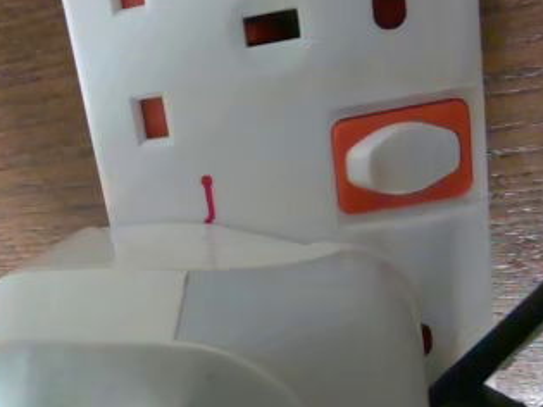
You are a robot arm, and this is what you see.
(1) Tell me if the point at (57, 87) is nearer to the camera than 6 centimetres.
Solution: Nope
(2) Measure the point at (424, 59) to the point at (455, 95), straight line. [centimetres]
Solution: Close to 0.7 centimetres.
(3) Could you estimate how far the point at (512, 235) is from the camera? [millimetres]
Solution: It's 118 millimetres away.
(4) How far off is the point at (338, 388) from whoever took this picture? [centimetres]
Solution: Somewhere near 6.9 centimetres.
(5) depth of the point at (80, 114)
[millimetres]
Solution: Roughly 124 millimetres from the viewpoint.
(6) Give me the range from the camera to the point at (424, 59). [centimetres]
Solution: Maybe 8.8 centimetres.
